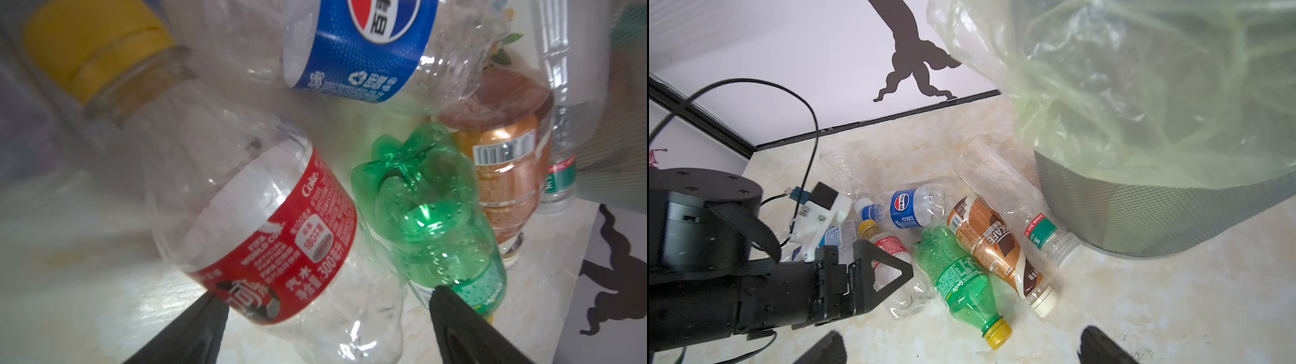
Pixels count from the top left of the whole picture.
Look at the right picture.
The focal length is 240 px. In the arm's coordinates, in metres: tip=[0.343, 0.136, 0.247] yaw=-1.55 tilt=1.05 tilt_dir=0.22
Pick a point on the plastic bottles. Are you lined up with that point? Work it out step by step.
Plastic bottles: pixel (962, 282)
Spot straight below the gripper: (1024, 355)
Gap right in the image: about -0.055 m
Gap up in the image: about 0.067 m
Image right, in the arm's axes = (cos(yaw), sin(yaw)) = (cos(-1.55), sin(-1.55)) = (0.021, -1.000)
Image up, in the arm's axes = (-sin(yaw), cos(yaw)) = (1.000, 0.021)
Move = gap right * image right + gap up * image up = -0.055 * (0.021, -1.000) + 0.067 * (1.000, 0.021) = (0.066, 0.056) m
Target = tip + move = (0.343, 0.136) + (0.066, 0.056) = (0.409, 0.192) m
Length of the move = sqrt(0.066^2 + 0.056^2) = 0.087 m
Lined up (within 0.02 m)? 0.087 >= 0.02, so no
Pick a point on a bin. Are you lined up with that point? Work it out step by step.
Bin: pixel (1150, 217)
Spot straight below the gripper: (1024, 355)
Gap right in the image: about 0.123 m
Gap up in the image: about 0.082 m
Image right, in the arm's axes = (cos(yaw), sin(yaw)) = (cos(-1.55), sin(-1.55)) = (0.021, -1.000)
Image up, in the arm's axes = (-sin(yaw), cos(yaw)) = (1.000, 0.021)
Move = gap right * image right + gap up * image up = 0.123 * (0.021, -1.000) + 0.082 * (1.000, 0.021) = (0.085, -0.121) m
Target = tip + move = (0.343, 0.136) + (0.085, -0.121) = (0.428, 0.015) m
Length of the move = sqrt(0.085^2 + (-0.121)^2) = 0.148 m
Lined up (within 0.02 m)? 0.148 >= 0.02, so no
